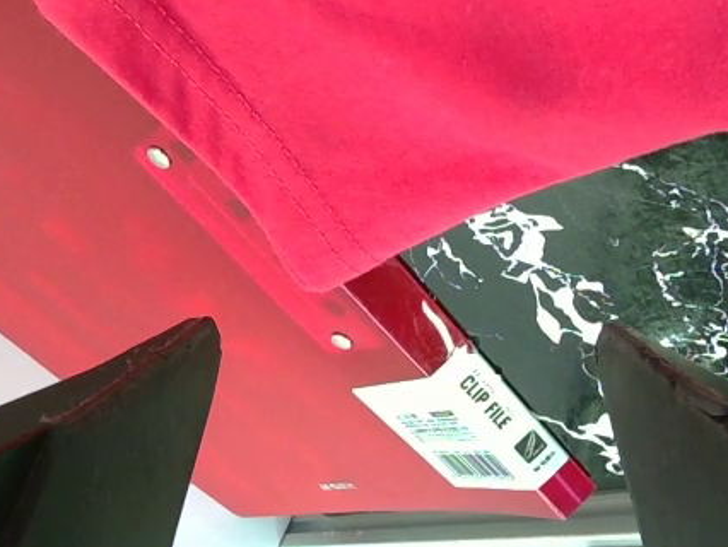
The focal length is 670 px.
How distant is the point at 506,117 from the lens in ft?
0.500

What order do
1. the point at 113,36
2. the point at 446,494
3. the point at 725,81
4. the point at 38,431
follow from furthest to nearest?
the point at 446,494 → the point at 113,36 → the point at 725,81 → the point at 38,431

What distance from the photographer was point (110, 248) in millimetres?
261

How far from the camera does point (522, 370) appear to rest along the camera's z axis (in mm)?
234

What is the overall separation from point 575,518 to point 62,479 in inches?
10.13

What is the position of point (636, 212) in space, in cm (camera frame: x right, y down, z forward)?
(7.2, -1.6, 17.1)

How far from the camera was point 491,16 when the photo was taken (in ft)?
0.458

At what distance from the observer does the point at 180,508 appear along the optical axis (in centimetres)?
13.1

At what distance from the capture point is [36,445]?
0.267 ft

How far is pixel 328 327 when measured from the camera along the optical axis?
0.776ft

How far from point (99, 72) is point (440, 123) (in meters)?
0.100

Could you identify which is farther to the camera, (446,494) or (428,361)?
(446,494)

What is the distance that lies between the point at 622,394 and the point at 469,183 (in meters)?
0.068

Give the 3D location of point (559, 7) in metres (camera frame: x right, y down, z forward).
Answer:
(0.040, -0.055, 0.133)

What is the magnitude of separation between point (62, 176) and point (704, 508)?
224mm

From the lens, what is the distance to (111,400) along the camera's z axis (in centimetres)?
10.0

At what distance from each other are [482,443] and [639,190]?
0.122 m

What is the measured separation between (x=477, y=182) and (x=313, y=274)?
0.183ft

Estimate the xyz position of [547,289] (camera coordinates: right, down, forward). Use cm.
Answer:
(5.7, 0.5, 20.2)

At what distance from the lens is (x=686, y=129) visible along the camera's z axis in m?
0.137

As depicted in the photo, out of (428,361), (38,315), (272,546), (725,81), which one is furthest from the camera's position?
(272,546)
